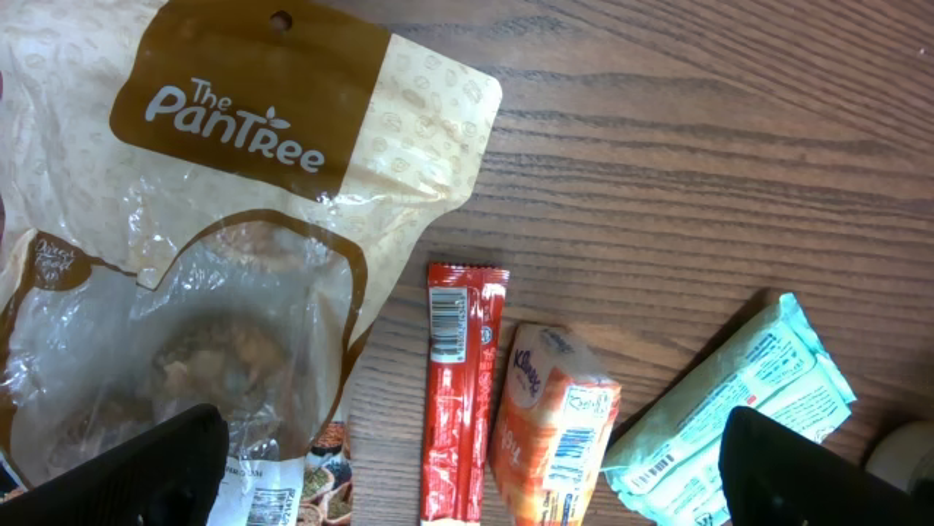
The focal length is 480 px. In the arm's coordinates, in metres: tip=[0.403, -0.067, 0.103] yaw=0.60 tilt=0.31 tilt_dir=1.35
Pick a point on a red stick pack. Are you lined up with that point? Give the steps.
Red stick pack: at (464, 287)
Spot straight below the gripper: (405, 282)
Gap right in the picture ≈ 0.024 m
Gap up in the picture ≈ -0.001 m
Picture right, in the arm's axes = (cos(yaw), sin(yaw)) = (cos(0.60), sin(0.60)) = (0.825, 0.565)
Picture up, in the arm's axes = (-sin(yaw), cos(yaw)) = (-0.565, 0.825)
Move = gap right × picture right + gap up × picture up = 0.024 × (0.825, 0.565) + (-0.001) × (-0.565, 0.825) = (0.020, 0.013) m
New position = tip + move = (0.403, -0.067) + (0.020, 0.013) = (0.423, -0.054) m
Distance to move = √(0.020² + 0.013²) = 0.024 m
Lined up (within 0.02 m)? 0.024 ≥ 0.02, so no
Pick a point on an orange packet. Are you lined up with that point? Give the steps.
Orange packet: at (559, 403)
Spot straight below the gripper: (405, 282)
Gap right in the picture ≈ 0.050 m
Gap up in the picture ≈ -0.034 m
Picture right, in the arm's axes = (cos(yaw), sin(yaw)) = (cos(0.60), sin(0.60)) = (0.825, 0.565)
Picture up, in the arm's axes = (-sin(yaw), cos(yaw)) = (-0.565, 0.825)
Move = gap right × picture right + gap up × picture up = 0.050 × (0.825, 0.565) + (-0.034) × (-0.565, 0.825) = (0.060, 0.000) m
New position = tip + move = (0.403, -0.067) + (0.060, 0.000) = (0.463, -0.067) m
Distance to move = √(0.060² + 0.000²) = 0.060 m
Lined up (within 0.02 m)? 0.060 ≥ 0.02, so no
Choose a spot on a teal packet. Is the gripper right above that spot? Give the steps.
Teal packet: at (769, 373)
Spot straight below the gripper: (405, 282)
Gap right in the picture ≈ 0.170 m
Gap up in the picture ≈ -0.047 m
Picture right, in the arm's axes = (cos(yaw), sin(yaw)) = (cos(0.60), sin(0.60)) = (0.825, 0.565)
Picture up, in the arm's axes = (-sin(yaw), cos(yaw)) = (-0.565, 0.825)
Move = gap right × picture right + gap up × picture up = 0.170 × (0.825, 0.565) + (-0.047) × (-0.565, 0.825) = (0.167, 0.057) m
New position = tip + move = (0.403, -0.067) + (0.167, 0.057) = (0.570, -0.010) m
Distance to move = √(0.167² + 0.057²) = 0.176 m
Lined up (within 0.02 m)? 0.176 ≥ 0.02, so no
